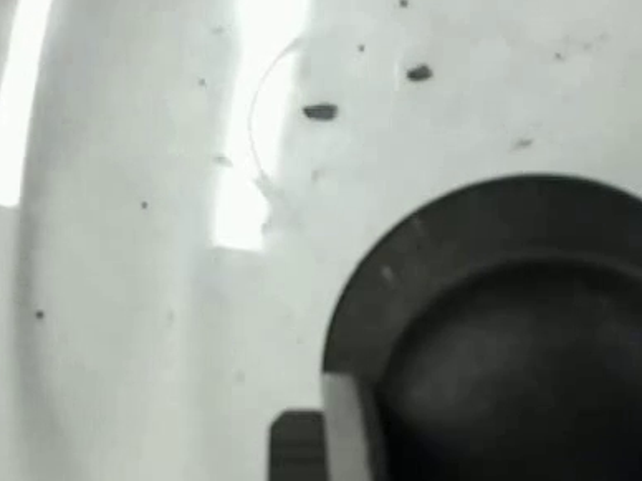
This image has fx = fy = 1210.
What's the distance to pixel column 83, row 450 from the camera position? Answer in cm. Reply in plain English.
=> Roughly 28.3 centimeters from the viewpoint.
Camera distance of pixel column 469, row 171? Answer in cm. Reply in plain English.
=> Roughly 26.4 centimeters.
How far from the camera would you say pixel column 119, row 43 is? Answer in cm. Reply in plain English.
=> It's roughly 27.2 centimeters from the lens.
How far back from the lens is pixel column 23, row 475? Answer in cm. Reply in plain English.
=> Its depth is about 28.6 centimeters.
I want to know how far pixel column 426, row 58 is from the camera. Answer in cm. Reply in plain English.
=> Close to 26.2 centimeters.
